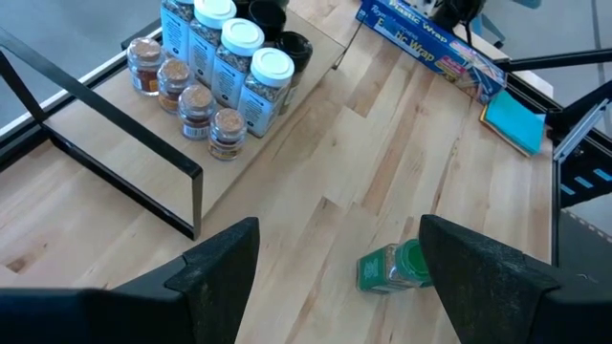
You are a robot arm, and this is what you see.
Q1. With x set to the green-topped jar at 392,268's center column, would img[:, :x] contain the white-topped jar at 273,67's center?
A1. yes

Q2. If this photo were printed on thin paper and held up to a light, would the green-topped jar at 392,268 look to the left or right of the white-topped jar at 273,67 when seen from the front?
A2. right

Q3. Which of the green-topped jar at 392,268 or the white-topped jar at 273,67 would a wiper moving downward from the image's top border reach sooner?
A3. the white-topped jar

